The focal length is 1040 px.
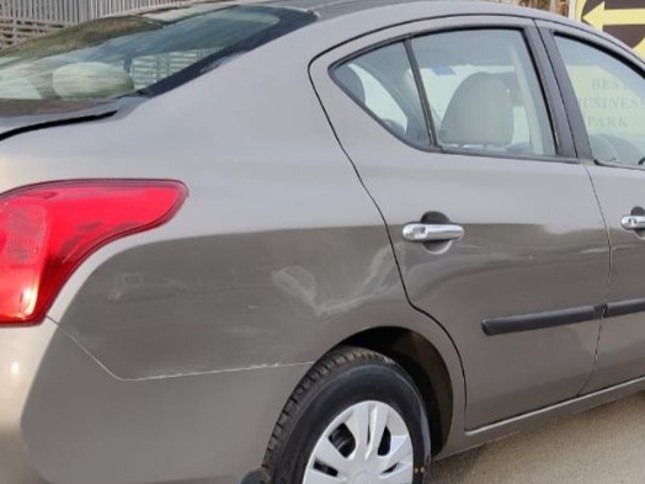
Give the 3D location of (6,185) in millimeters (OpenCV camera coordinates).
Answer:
(-638, -114, 2111)

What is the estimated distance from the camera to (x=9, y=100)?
254 cm

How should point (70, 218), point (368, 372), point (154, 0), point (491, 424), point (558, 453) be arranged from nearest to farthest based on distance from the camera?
point (70, 218), point (368, 372), point (491, 424), point (558, 453), point (154, 0)

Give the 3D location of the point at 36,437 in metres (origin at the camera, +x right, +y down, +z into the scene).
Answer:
(-0.57, 0.39, 2.06)

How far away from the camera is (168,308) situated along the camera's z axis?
2192 mm

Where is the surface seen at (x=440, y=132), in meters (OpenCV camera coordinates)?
(0.33, -0.31, 2.96)

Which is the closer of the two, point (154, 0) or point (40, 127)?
point (40, 127)

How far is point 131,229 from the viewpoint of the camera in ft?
7.08

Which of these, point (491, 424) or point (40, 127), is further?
point (491, 424)

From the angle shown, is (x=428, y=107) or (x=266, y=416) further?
(x=428, y=107)

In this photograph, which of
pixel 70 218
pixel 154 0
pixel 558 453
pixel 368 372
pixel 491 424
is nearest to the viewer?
pixel 70 218

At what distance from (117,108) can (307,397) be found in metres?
0.80

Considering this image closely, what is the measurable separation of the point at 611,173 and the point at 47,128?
202 centimetres

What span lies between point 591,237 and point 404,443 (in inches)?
39.3

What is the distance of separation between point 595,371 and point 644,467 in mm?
616

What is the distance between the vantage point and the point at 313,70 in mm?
2677

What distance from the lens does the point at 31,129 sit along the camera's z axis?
87.3 inches

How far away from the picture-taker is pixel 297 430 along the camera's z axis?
246 centimetres

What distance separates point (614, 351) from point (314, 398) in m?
1.45

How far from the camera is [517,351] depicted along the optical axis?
3.10 meters

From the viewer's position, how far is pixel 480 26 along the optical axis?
3.28 m

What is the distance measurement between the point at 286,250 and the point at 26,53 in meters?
1.31

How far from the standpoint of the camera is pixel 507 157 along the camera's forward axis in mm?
3132
